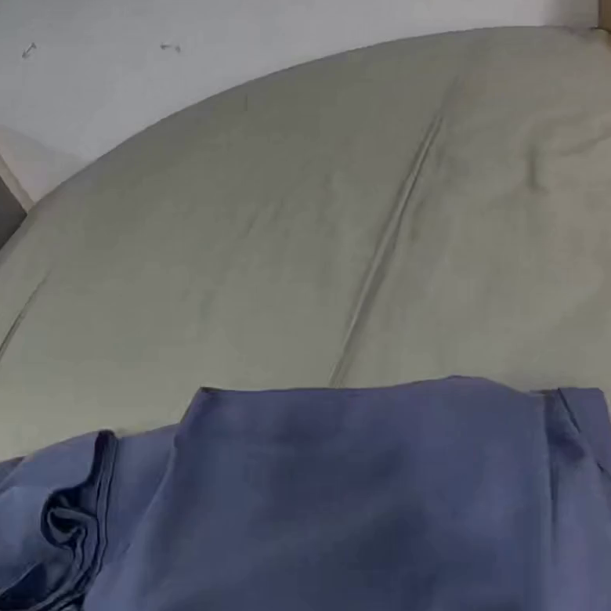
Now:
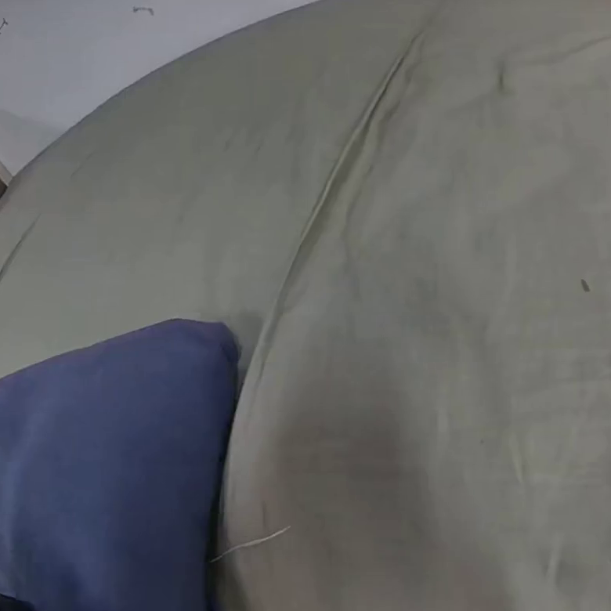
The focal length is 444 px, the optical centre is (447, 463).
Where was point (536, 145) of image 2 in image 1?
[569, 255]
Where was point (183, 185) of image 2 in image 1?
[211, 260]
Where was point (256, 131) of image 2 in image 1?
[286, 208]
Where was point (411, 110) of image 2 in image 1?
[444, 203]
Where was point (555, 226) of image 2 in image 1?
[588, 357]
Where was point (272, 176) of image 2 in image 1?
[304, 267]
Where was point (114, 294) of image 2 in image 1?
[142, 376]
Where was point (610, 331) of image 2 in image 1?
out of view
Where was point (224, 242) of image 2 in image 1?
[256, 339]
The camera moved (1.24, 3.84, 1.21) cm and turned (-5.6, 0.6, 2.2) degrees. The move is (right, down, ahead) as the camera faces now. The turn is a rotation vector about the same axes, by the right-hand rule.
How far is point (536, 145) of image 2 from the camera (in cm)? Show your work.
In image 1: (569, 255)
Lens distortion: too large to triangulate
Depth ≈ 21.6 cm
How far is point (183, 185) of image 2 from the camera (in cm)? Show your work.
In image 1: (211, 260)
Lens distortion: too large to triangulate
Depth ≈ 26.5 cm
